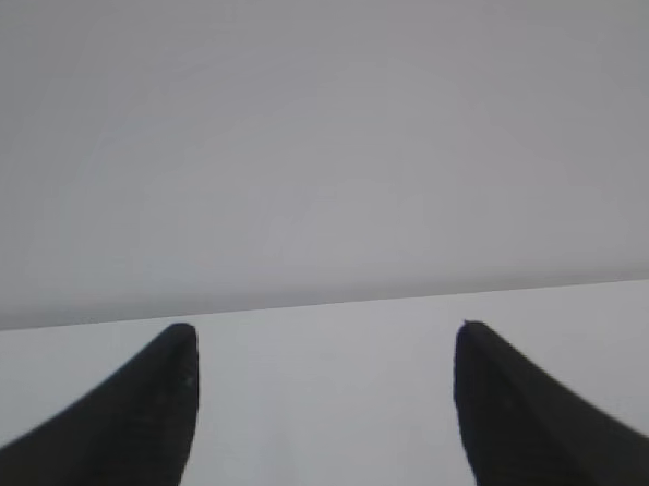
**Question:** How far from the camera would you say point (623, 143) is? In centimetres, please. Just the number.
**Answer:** 45

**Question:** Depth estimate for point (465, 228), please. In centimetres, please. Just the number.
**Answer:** 48

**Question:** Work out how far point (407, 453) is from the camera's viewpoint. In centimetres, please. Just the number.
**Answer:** 33

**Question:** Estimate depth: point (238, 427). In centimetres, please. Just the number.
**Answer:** 34

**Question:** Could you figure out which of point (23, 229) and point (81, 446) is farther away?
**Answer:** point (23, 229)

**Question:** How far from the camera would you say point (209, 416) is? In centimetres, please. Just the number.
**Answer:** 35

